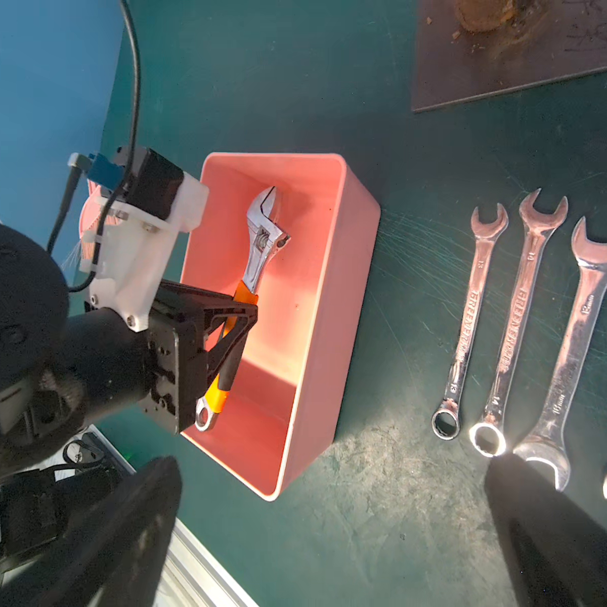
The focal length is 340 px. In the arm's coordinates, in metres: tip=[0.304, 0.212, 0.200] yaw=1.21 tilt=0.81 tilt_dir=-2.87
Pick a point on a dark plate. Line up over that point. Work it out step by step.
Dark plate: pixel (518, 63)
Going straight down, the gripper lands at: (464, 408)
Gap right in the picture ~ 0.054 m
Gap up in the picture ~ 0.237 m
Picture right, in the arm's axes = (cos(yaw), sin(yaw)) = (cos(1.21), sin(1.21)) = (0.353, 0.936)
Picture up, in the arm's axes = (-sin(yaw), cos(yaw)) = (-0.936, 0.353)
Move = gap right * picture right + gap up * picture up = 0.054 * (0.353, 0.936) + 0.237 * (-0.936, 0.353) = (-0.203, 0.134) m
New position = tip + move = (0.304, 0.212) + (-0.203, 0.134) = (0.101, 0.346) m
Distance to move = sqrt((-0.203)**2 + 0.134**2) = 0.243 m
Already lined up (within 0.02 m)? 0.243 >= 0.02, so no
